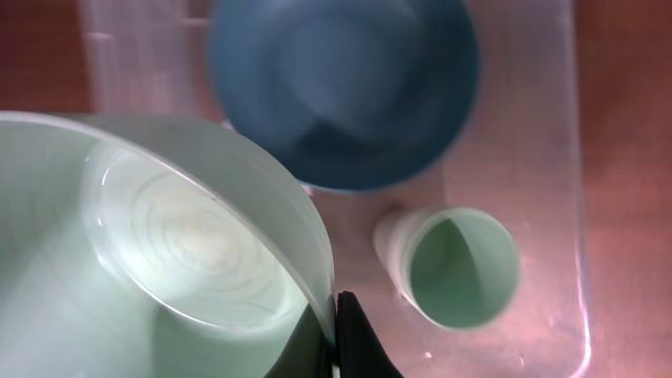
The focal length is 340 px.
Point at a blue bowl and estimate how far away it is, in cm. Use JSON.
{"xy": [347, 74], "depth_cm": 29.7}
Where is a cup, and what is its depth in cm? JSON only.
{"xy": [446, 251], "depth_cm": 28.9}
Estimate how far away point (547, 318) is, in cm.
36.9
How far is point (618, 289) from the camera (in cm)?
38.2
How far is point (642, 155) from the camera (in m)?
0.380
